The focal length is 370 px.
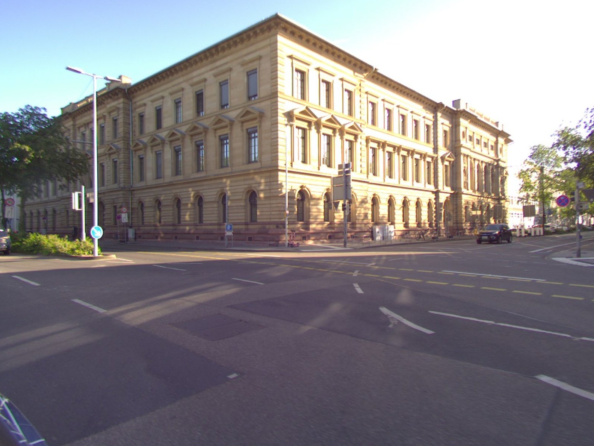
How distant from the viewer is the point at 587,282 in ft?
30.5

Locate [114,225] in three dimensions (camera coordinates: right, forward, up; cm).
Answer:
(-2076, 4310, -22)

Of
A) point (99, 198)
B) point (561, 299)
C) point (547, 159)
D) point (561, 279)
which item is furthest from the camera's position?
point (547, 159)

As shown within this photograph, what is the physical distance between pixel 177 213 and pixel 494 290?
33217 millimetres

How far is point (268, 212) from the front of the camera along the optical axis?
28259 millimetres

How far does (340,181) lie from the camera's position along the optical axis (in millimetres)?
28793

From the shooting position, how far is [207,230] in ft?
108

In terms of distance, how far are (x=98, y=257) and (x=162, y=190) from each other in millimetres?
20930

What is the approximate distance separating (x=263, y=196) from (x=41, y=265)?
1574cm

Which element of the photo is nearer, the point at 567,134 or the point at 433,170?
the point at 567,134

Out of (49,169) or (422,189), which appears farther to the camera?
(422,189)

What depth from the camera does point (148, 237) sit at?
3907 cm

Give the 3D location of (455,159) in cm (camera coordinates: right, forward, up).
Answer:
(2138, 5010, 833)

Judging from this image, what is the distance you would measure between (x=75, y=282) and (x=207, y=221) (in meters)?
23.1

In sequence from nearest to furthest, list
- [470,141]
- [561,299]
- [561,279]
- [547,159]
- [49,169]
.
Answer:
[561,299], [561,279], [49,169], [470,141], [547,159]

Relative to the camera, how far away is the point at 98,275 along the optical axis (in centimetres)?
1170

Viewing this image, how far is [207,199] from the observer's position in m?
33.1

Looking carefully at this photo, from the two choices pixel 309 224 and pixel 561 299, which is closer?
pixel 561 299

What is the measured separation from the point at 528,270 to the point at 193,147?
29428mm

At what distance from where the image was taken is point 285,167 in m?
27.4

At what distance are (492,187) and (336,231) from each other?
40.8 metres

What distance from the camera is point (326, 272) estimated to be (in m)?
11.9

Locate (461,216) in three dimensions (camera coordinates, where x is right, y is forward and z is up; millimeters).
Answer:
(21866, 49433, 902)
